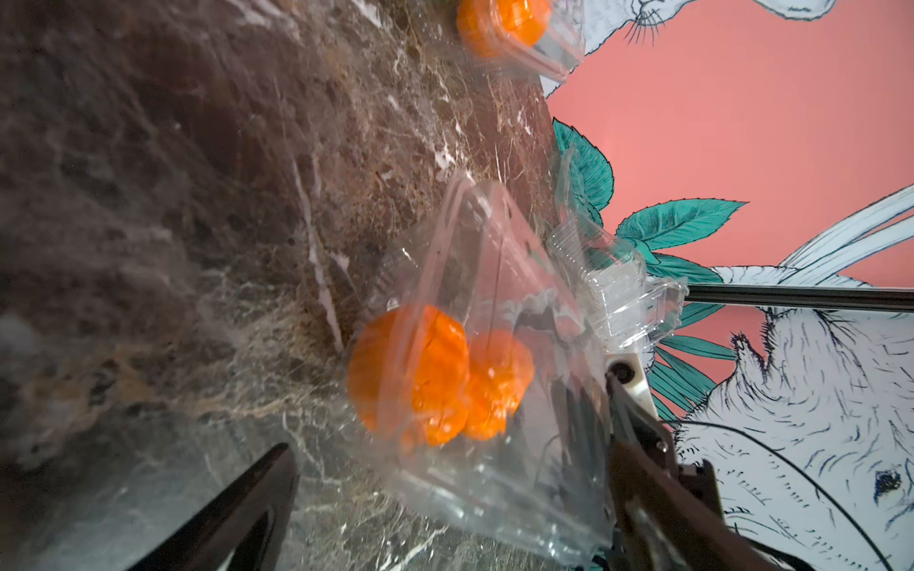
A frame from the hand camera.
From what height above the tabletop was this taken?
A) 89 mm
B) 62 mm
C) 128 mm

C

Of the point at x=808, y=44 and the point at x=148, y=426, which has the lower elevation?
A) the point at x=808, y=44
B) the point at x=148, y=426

B

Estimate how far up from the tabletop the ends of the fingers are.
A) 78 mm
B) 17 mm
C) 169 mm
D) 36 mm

A

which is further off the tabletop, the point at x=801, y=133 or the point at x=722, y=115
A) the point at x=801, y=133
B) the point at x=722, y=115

A

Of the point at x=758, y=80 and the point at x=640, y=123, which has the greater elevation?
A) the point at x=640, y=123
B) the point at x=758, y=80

B

